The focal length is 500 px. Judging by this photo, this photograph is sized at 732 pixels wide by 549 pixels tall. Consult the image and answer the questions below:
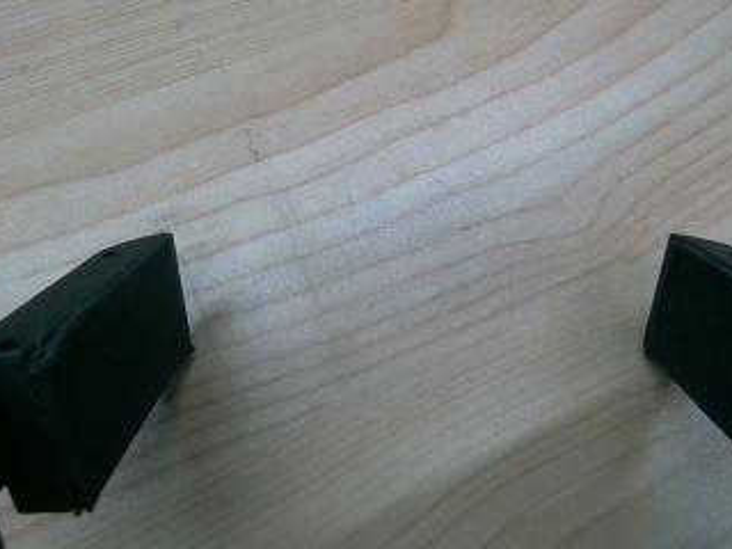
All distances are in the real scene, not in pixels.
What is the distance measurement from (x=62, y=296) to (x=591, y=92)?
141 mm

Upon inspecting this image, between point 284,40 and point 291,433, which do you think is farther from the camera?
point 284,40

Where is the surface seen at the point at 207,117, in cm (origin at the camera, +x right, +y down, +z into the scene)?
(-4.3, -4.3, 13.7)

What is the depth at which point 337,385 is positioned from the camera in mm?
120

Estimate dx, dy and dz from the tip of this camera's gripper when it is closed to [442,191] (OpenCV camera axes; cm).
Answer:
(1.1, -1.8, 2.6)

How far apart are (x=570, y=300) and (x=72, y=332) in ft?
0.359

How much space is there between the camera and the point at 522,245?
12.9 centimetres

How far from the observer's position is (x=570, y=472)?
0.116 meters

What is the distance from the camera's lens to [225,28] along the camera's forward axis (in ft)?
0.481

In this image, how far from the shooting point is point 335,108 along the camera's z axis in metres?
0.140

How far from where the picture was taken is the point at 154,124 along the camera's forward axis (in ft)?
0.447

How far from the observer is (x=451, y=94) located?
5.55 inches

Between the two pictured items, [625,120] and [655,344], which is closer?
[655,344]

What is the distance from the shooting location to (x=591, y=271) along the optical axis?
128 millimetres

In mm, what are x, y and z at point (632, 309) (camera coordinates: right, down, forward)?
(69, 9, 125)

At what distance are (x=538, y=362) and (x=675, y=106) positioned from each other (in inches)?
3.44

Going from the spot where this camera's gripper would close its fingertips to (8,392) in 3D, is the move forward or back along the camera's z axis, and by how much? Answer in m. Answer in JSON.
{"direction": "back", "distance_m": 0.047}

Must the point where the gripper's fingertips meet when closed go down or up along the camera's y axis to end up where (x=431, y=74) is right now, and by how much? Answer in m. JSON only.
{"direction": "up", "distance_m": 0.053}

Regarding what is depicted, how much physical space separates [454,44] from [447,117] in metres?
0.025

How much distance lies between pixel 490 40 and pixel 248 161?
80 mm

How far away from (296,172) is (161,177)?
3.6 cm

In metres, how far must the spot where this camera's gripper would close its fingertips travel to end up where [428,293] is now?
0.022

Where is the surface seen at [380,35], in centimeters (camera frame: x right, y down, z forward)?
(0.5, -7.1, 14.6)

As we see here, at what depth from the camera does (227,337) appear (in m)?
0.123
